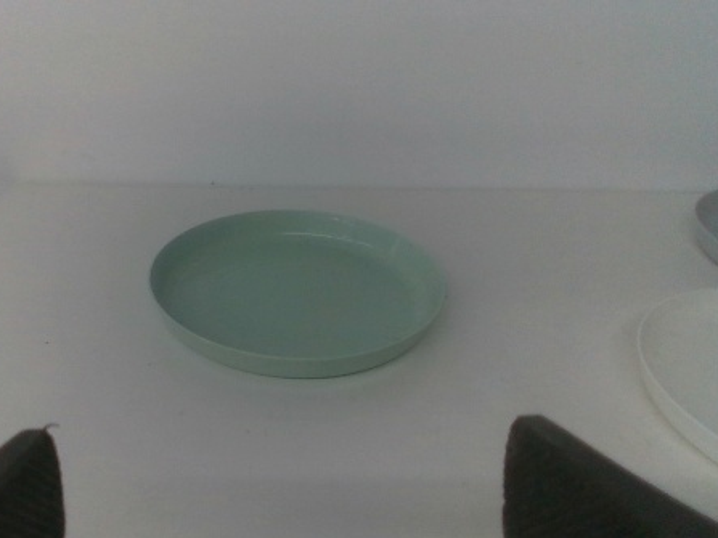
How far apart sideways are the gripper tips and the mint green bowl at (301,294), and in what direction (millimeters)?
24 millimetres to the right
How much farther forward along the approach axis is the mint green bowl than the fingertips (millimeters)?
344 millimetres
